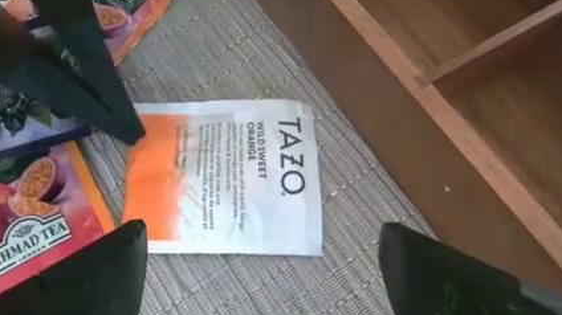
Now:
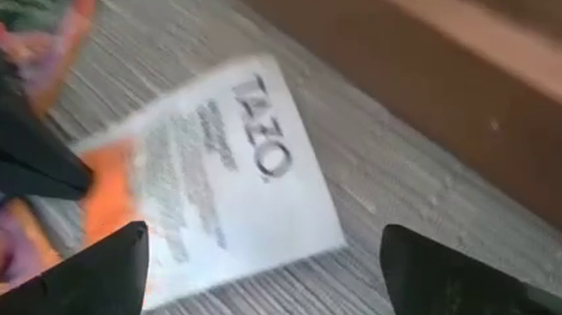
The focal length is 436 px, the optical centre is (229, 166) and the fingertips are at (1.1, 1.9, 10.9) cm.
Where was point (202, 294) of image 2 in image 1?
[213, 254]
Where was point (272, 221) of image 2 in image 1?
[280, 222]
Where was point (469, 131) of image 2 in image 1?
[429, 187]
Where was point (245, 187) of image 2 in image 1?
[269, 194]
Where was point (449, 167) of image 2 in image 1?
[408, 210]
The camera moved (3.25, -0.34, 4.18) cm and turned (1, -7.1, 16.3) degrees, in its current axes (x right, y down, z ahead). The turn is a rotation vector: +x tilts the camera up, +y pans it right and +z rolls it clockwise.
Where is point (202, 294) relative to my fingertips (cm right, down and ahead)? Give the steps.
Match in image 1: (213, 254)
Lens distortion: small
Without the rotation = (213, 254) rotated by (-1, 7.1, -16.3) degrees = (293, 256)
Shift in x = 293 - 202 = 91 px
Pixels from centre = 293 - 229 = 64 px
Depth = (focal length * move right - pixels from centre * move ahead) / shift = (436 * 3.25 - 64 * 4.18) / 91 = (1417 - 267.52) / 91 = 1149.48 / 91 = 12.6 cm
Right of the camera = (x - centre x) * depth / focal length = (202 - 229) * 12.6 / 436 = -0.8 cm
Down from the camera = (y - centre y) * depth / focal length = (294 - 166) * 12.6 / 436 = 3.7 cm
Offset = (right, down, depth) - fingertips = (-0.8, 3.7, 12.6) - (1.1, 1.9, 10.9) = (-1.9, 1.8, 1.7) cm
Between the fingers? no
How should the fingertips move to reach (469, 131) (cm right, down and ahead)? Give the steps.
Match in image 1: (429, 187)
Lens distortion: small
Without the rotation = (429, 187) rotated by (-1, 7.1, -16.3) degrees = (497, 127)
Shift in x = 497 - 469 = 28 px
Pixels from centre = 497 - 229 = 268 px
Depth = (focal length * move right - pixels from centre * move ahead) / shift = (436 * 3.25 - 268 * 4.18) / 28 = (1417 - 1120.24) / 28 = 296.76 / 28 = 10.6 cm
Right of the camera = (x - centre x) * depth / focal length = (469 - 229) * 10.6 / 436 = 5.8 cm
Down from the camera = (y - centre y) * depth / focal length = (131 - 166) * 10.6 / 436 = -0.9 cm
Offset = (right, down, depth) - fingertips = (5.8, -0.9, 10.6) - (1.1, 1.9, 10.9) = (4.7, -2.8, -0.3) cm
Between the fingers? no
